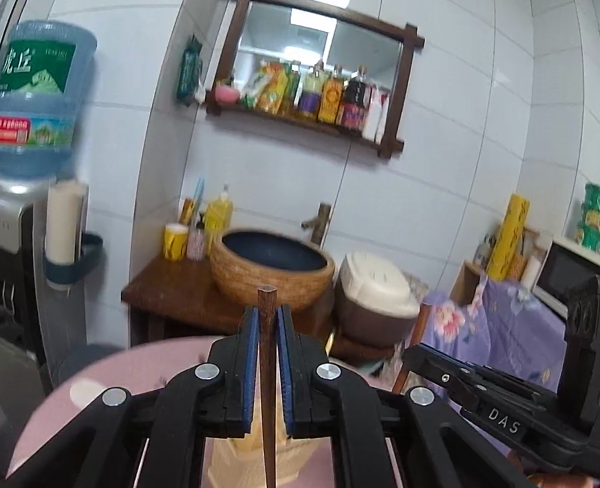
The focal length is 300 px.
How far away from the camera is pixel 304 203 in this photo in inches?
44.64

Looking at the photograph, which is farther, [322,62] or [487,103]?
[487,103]

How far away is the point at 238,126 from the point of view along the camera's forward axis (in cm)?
102.9

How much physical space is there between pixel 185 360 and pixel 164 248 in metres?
0.529

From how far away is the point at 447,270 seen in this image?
1276mm

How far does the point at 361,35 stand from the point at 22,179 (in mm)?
1214

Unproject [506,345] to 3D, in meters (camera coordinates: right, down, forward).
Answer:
(0.754, 0.361, 0.852)

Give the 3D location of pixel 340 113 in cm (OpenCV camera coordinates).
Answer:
(14.5, -43.8, 95.0)

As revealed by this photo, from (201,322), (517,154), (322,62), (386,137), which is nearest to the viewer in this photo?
(201,322)

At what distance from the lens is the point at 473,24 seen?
934 millimetres

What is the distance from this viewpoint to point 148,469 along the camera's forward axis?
0.041 m

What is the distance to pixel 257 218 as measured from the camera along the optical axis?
113.5 centimetres

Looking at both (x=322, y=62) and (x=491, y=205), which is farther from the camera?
(x=491, y=205)

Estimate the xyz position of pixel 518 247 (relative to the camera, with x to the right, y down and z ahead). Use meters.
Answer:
(0.934, 0.021, 1.036)

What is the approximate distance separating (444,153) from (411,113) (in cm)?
21.9

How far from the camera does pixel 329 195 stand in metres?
1.133

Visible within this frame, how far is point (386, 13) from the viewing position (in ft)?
3.010

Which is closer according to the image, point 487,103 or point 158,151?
point 158,151

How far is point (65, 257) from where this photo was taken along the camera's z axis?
510mm

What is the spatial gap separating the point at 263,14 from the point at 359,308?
108.0 cm

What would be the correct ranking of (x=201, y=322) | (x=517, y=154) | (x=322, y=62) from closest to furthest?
(x=201, y=322)
(x=322, y=62)
(x=517, y=154)

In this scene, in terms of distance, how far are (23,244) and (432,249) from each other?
4.631ft

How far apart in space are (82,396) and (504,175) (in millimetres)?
1649
